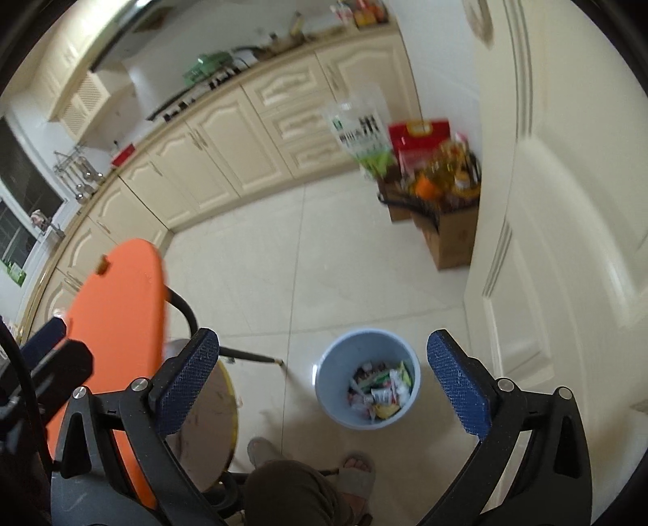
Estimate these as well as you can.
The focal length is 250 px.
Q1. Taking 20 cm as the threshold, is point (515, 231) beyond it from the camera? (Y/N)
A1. Y.

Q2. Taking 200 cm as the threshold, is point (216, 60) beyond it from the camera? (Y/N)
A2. N.

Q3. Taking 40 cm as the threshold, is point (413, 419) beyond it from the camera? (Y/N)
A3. Y.

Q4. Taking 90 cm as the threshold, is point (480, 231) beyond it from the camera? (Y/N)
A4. N.

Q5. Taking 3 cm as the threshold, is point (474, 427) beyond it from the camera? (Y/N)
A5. Y.

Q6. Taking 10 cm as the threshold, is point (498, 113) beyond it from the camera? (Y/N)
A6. Y.

